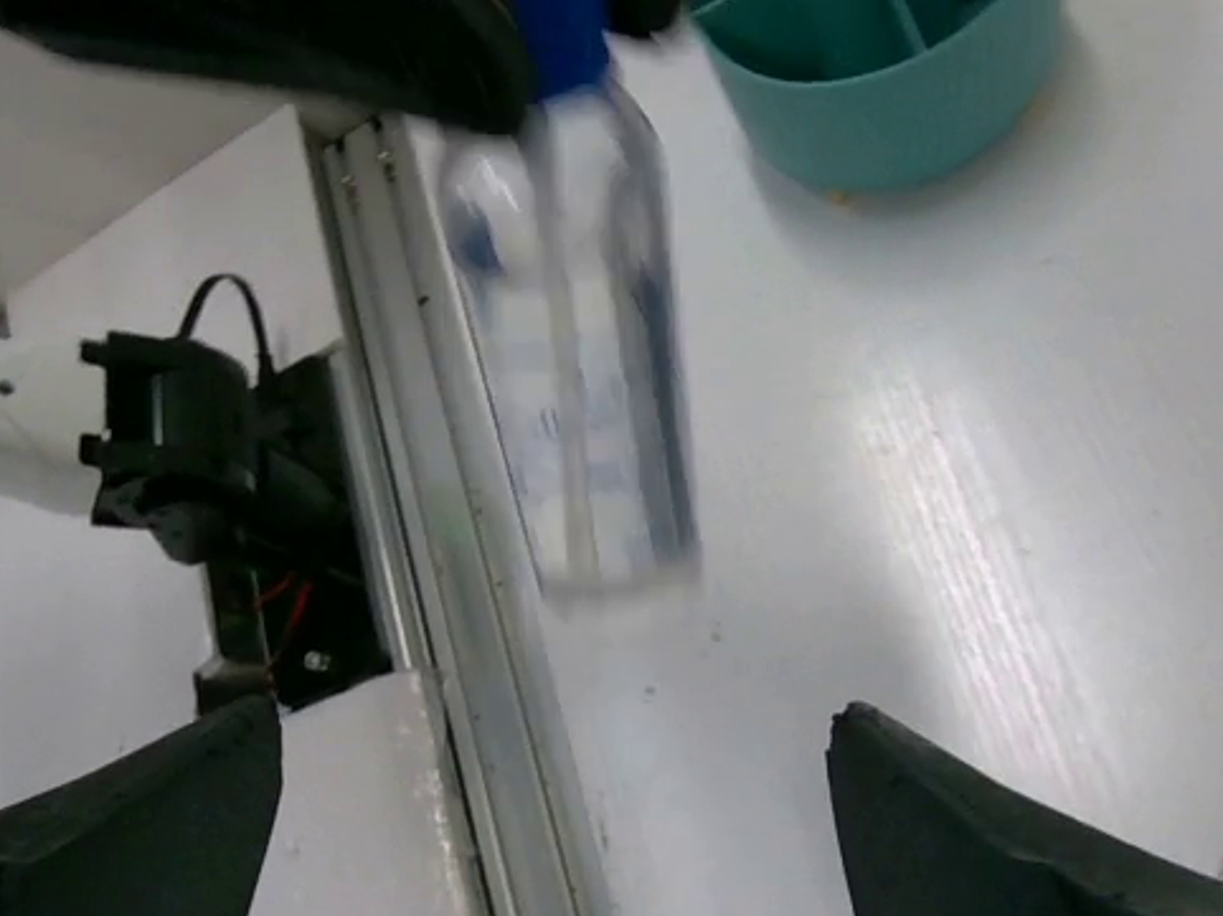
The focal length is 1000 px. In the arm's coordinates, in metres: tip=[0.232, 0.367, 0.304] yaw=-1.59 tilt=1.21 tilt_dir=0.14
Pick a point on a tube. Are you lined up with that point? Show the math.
Tube: pixel (587, 374)
Going straight down, the gripper lands at: (865, 836)
Error right in the picture ≈ 0.012 m, ignoring height (the point only appears left of the landing spot because of the viewpoint)
Error up in the picture ≈ 0.047 m
Picture right, in the arm's axes = (cos(yaw), sin(yaw)) = (cos(-1.59), sin(-1.59)) = (-0.019, -1.000)
Picture up, in the arm's axes = (-sin(yaw), cos(yaw)) = (1.000, -0.019)
Move = error right * picture right + error up * picture up = 0.012 * (-0.019, -1.000) + 0.047 * (1.000, -0.019) = (0.047, -0.013) m
Goal = tip + move = (0.232, 0.367) + (0.047, -0.013) = (0.279, 0.354) m
Length of the move = sqrt(0.047^2 + (-0.013)^2) = 0.049 m
Lined up (within 0.02 m)? 0.049 >= 0.02, so no
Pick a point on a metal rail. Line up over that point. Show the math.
Metal rail: pixel (493, 754)
Going straight down, the gripper lands at: (865, 836)
Error right in the picture ≈ -0.173 m
Error up in the picture ≈ 0.043 m
Picture right, in the arm's axes = (cos(yaw), sin(yaw)) = (cos(-1.59), sin(-1.59)) = (-0.019, -1.000)
Picture up, in the arm's axes = (-sin(yaw), cos(yaw)) = (1.000, -0.019)
Move = error right * picture right + error up * picture up = -0.173 * (-0.019, -1.000) + 0.043 * (1.000, -0.019) = (0.046, 0.172) m
Goal = tip + move = (0.232, 0.367) + (0.046, 0.172) = (0.278, 0.539) m
Length of the move = sqrt(0.046^2 + 0.172^2) = 0.178 m
Lined up before the move (within 0.02 m)? 0.178 >= 0.02, so no
